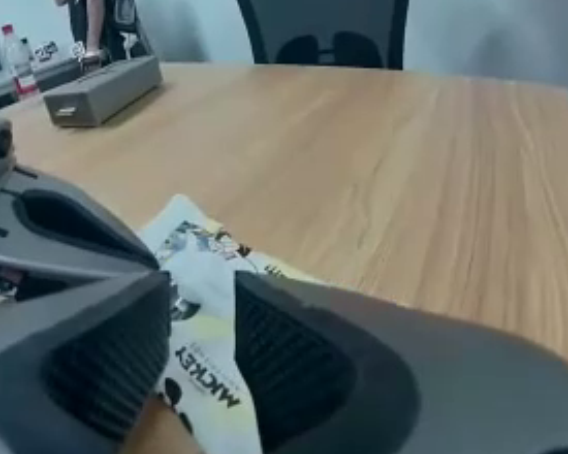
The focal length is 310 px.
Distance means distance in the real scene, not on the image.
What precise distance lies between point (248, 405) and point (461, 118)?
1.295 ft

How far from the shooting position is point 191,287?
167 mm

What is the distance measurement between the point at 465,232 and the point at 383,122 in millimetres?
198

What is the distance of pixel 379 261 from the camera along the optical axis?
0.23 m

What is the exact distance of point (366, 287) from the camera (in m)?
0.21

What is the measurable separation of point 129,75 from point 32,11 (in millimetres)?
2367

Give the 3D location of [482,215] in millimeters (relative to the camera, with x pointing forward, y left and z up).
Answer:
(249, -159, 1)

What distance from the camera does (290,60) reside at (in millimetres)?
858

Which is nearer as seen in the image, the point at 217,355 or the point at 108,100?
the point at 217,355

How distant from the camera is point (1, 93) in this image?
112.0cm

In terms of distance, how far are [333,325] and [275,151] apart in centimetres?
28.5

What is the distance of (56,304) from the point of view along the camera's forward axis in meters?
0.07

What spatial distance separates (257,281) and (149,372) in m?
0.05

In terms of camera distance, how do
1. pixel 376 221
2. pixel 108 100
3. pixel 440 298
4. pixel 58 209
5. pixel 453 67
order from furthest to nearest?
pixel 453 67 → pixel 108 100 → pixel 376 221 → pixel 440 298 → pixel 58 209

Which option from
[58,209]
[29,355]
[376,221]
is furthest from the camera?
[376,221]

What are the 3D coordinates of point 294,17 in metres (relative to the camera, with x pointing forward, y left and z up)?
(0.793, -0.060, 0.601)

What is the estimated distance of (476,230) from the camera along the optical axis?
0.784 feet

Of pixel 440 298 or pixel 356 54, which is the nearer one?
pixel 440 298

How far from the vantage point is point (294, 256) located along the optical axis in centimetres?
23.4

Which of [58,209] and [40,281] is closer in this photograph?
[40,281]

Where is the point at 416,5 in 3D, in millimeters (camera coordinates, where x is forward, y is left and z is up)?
(1017, -568, 800)

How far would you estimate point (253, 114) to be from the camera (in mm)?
436

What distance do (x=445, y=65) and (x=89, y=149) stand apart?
4.254 feet
